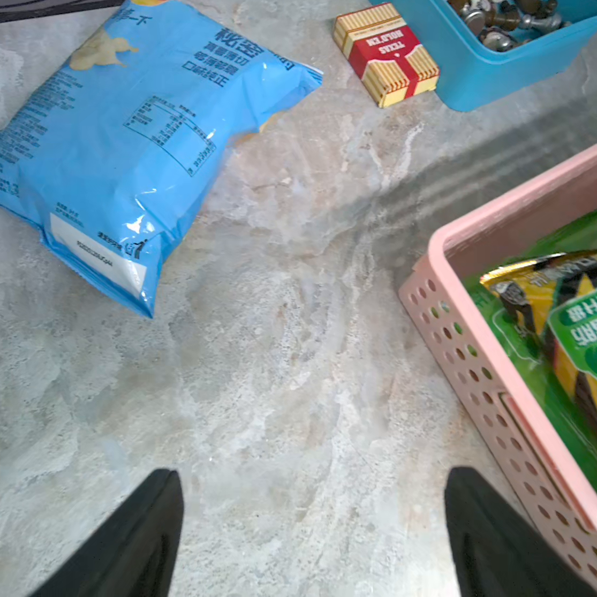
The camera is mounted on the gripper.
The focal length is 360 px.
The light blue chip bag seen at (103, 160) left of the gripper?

yes

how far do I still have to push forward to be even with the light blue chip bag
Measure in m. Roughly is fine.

0.15

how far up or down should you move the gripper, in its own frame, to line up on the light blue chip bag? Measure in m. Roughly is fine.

0.05 up

